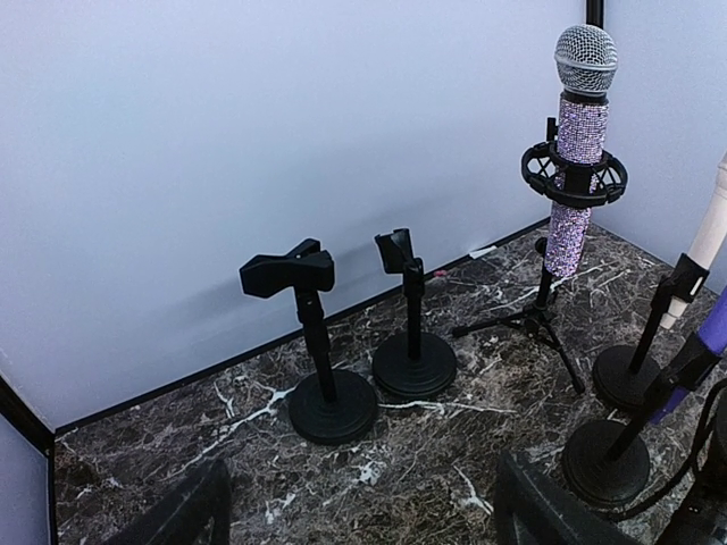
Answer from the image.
whats closer to the camera the spot at pixel column 187, row 404 or the spot at pixel column 533, row 236
Options: the spot at pixel column 187, row 404 | the spot at pixel column 533, row 236
Answer: the spot at pixel column 187, row 404
Taking depth into account, what's the distance between the spot at pixel column 533, row 236 and the spot at pixel column 400, row 499?
Options: 35.3cm | 96.1cm | 58.2cm | 21.3cm
Answer: 58.2cm
camera to the spot at pixel column 183, row 191 distance pls
Options: 22.9cm | 42.3cm
Answer: 42.3cm
Check whether the spot at pixel column 400, row 499 lies at a greater depth than the spot at pixel column 586, row 268.
Options: Yes | No
Answer: No
distance from camera to the spot at pixel column 375, row 441?
Options: 29.0cm | 61.7cm | 42.3cm
Answer: 42.3cm
the camera and the spot at pixel column 21, row 350 less than 30cm apart?
Options: No | Yes
Answer: No
Could you tell me how far apart the spot at pixel column 586, row 268 and the spot at pixel column 375, row 441 really are?
Options: 78.0cm | 50.0cm | 121.6cm
Answer: 50.0cm
